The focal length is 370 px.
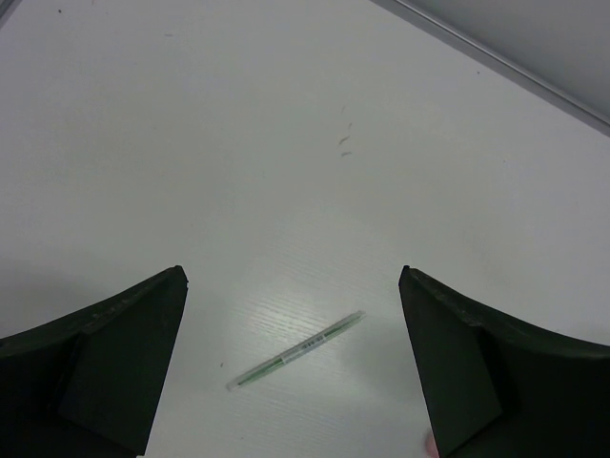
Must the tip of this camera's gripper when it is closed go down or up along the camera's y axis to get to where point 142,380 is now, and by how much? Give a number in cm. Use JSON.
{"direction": "down", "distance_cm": 2.6}

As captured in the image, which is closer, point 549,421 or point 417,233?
point 549,421

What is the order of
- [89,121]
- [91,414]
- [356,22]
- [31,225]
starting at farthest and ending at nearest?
[356,22], [89,121], [31,225], [91,414]

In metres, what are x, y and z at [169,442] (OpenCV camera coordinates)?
(-0.118, 0.180, 0.313)

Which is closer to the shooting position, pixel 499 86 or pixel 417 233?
pixel 417 233

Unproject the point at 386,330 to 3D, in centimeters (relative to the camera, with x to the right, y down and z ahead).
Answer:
(8.3, 10.8, 39.7)

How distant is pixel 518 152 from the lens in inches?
20.40

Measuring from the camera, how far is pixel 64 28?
0.365m

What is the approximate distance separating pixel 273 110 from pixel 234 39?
0.307 ft

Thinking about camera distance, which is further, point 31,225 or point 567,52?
point 567,52

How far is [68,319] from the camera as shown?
0.305 ft

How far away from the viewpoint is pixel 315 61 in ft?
1.468

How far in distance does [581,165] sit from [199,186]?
1.811 feet

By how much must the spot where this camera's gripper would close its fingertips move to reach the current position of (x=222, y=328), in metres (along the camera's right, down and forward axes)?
(-0.073, 0.074, 0.198)

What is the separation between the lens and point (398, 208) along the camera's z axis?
43.7 centimetres

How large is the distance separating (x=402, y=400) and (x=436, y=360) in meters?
0.313

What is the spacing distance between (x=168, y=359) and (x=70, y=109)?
321mm

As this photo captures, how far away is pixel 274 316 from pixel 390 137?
0.254m

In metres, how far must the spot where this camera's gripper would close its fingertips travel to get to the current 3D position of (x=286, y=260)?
0.233

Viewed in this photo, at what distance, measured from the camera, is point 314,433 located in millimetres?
350

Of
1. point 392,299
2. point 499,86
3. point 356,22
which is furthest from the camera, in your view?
point 499,86

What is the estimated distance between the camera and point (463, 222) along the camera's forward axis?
1.513 feet

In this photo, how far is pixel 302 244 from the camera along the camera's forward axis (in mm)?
390

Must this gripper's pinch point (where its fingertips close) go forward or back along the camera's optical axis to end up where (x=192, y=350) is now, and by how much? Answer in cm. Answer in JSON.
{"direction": "forward", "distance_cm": 18.5}

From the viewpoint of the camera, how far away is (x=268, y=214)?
386mm

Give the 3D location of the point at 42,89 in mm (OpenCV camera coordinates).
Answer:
(-249, -131, 346)

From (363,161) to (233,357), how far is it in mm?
255
